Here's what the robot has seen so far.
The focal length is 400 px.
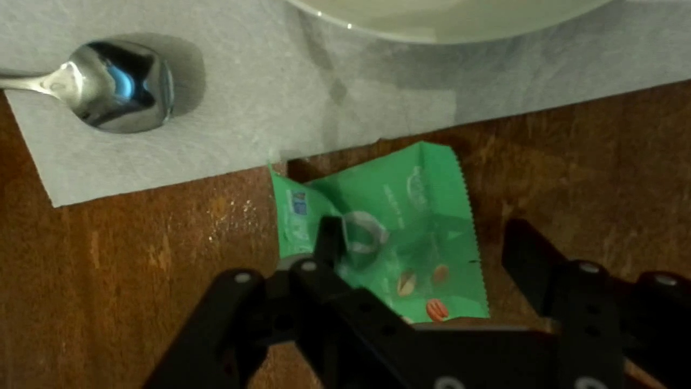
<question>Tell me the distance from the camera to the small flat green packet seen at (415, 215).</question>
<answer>about 0.163 meters</answer>
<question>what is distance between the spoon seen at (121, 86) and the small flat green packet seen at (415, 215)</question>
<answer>about 0.125 meters</answer>
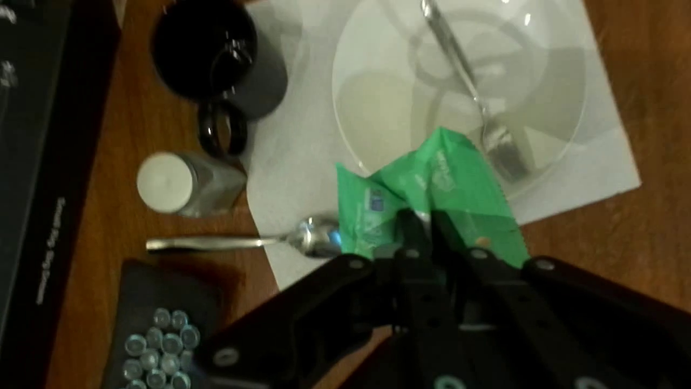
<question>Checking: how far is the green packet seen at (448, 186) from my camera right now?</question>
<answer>about 0.165 meters</answer>
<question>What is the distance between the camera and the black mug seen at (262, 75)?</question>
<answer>about 0.321 meters</answer>
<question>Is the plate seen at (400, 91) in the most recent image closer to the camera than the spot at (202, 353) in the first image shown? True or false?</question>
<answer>false</answer>
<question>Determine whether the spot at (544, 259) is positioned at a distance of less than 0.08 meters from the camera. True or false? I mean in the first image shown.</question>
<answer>false</answer>
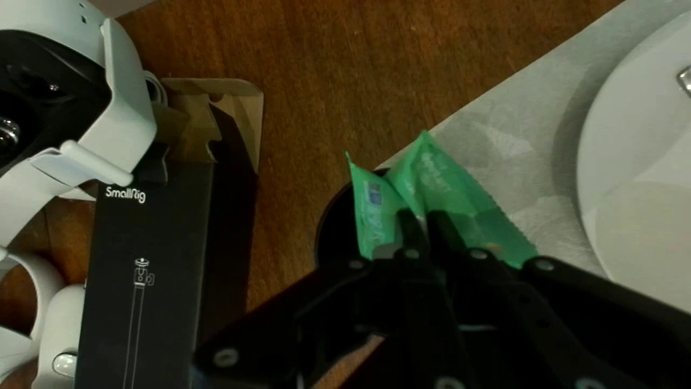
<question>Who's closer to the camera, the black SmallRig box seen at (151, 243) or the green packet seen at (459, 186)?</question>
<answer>the green packet</answer>
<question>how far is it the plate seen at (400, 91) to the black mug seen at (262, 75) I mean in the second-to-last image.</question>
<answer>about 0.129 meters</answer>
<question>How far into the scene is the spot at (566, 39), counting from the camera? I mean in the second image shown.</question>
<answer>about 0.348 meters</answer>
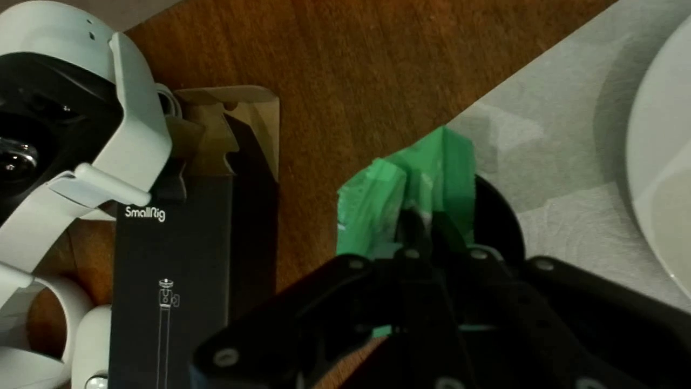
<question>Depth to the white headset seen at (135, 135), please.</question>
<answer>about 0.212 meters</answer>
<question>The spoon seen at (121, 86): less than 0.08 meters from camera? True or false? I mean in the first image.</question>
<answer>false</answer>
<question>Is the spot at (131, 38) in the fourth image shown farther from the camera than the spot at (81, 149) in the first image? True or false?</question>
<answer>true</answer>
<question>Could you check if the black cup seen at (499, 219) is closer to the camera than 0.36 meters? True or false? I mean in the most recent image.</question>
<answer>true</answer>
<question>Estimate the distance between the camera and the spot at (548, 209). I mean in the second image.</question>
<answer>about 0.367 meters</answer>
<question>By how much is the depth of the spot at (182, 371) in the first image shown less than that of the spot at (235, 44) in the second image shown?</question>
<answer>0.293 meters</answer>
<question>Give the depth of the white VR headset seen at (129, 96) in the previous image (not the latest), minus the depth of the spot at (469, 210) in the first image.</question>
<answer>0.070 meters</answer>
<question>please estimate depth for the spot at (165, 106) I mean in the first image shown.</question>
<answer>about 0.153 meters</answer>
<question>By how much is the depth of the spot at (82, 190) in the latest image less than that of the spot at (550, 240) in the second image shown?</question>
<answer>0.123 meters</answer>
